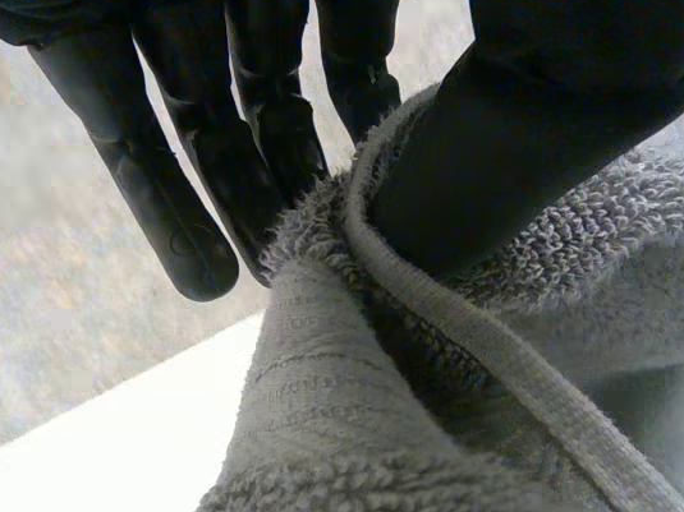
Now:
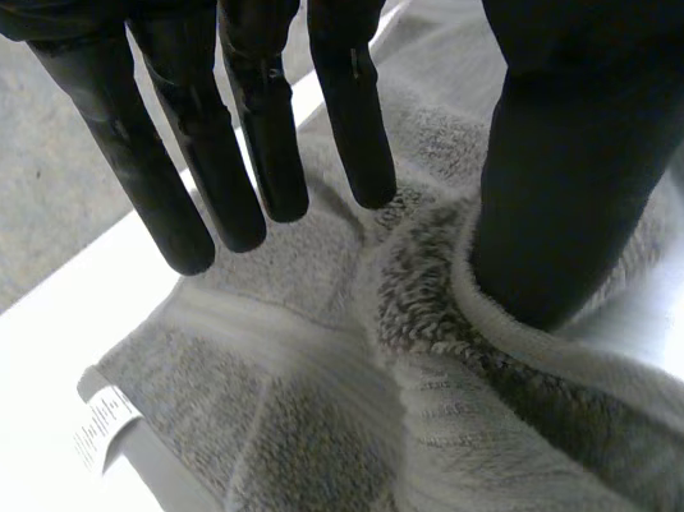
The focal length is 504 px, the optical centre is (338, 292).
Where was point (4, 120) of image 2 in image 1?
[140, 245]
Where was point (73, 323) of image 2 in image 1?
[147, 436]
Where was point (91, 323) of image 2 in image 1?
[162, 441]
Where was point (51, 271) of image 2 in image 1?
[139, 374]
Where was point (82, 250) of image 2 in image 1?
[169, 361]
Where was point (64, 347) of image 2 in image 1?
[134, 459]
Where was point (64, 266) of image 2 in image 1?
[151, 372]
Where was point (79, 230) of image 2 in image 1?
[172, 343]
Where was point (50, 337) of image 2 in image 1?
[124, 444]
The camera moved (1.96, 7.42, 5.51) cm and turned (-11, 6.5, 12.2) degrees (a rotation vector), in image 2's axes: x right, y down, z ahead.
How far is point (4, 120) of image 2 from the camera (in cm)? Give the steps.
Same point in image 1: (140, 245)
Lens distortion: small
Without the rotation = (140, 245) rotated by (11, -6.5, -12.2) degrees = (47, 194)
Shift in y = 194 - 120 = 74 px
Pixels from centre = 194 - 292 = -98 px
Depth = (focal length * move down - pixels from centre * move ahead) / shift = (504 * 7.42 - (-98) * 5.51) / 74 = (3739.68 - (-539.98)) / 74 = 4279.66 / 74 = 57.8 cm
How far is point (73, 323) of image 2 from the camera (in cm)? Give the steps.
Same point in image 1: (147, 436)
Lens distortion: small
Without the rotation = (147, 436) rotated by (11, -6.5, -12.2) degrees = (114, 383)
Shift in y = 383 - 323 = 60 px
Pixels from centre = 383 - 292 = 91 px
Depth = (focal length * move down - pixels from centre * move ahead) / shift = (504 * 7.42 - 91 * 5.51) / 60 = (3739.68 - 501.41) / 60 = 3238.27 / 60 = 54.0 cm
